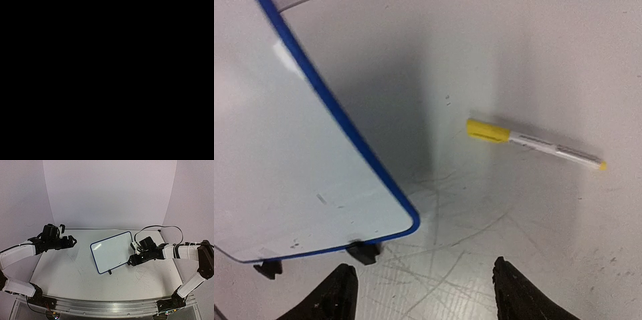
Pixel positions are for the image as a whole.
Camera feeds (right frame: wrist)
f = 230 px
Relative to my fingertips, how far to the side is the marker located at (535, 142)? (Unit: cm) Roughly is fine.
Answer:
right 10
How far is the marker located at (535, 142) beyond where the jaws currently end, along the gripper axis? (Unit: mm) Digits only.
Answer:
120
